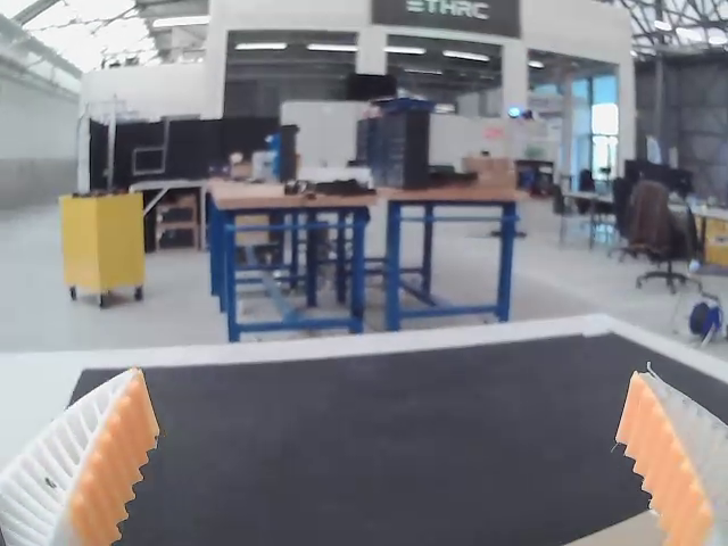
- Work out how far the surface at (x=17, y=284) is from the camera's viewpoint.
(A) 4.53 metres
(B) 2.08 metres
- A
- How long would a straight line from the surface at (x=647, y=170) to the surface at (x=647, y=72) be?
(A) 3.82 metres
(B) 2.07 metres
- B
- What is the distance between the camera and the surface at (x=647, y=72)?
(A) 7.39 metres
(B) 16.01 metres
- A
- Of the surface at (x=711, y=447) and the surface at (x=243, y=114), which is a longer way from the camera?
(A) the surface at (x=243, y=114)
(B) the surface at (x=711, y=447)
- A
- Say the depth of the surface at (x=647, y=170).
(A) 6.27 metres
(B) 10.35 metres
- A
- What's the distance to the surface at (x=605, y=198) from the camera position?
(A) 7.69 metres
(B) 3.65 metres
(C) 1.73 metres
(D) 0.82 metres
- A
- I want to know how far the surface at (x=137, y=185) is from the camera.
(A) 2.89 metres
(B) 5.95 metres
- B
